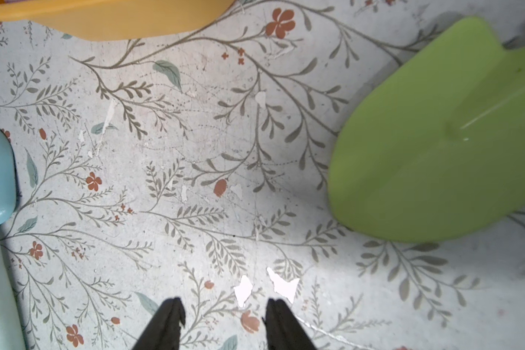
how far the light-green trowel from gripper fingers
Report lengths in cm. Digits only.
12.2
